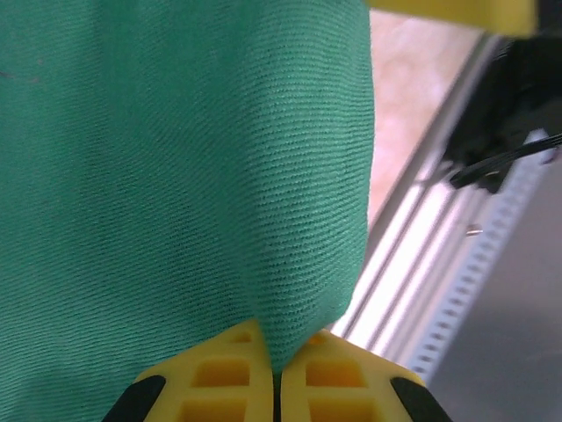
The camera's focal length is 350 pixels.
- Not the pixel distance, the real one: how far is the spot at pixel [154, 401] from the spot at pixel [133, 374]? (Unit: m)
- That's roughly 0.070 meters.
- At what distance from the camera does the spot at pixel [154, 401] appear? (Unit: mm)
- 57 millimeters or so.
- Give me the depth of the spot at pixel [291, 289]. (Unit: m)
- Close to 0.073 meters.
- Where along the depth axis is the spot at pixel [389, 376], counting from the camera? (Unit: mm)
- The depth is 64 millimeters.
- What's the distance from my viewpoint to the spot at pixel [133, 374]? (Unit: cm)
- About 11.6 centimeters.
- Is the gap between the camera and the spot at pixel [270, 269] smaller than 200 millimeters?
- Yes.
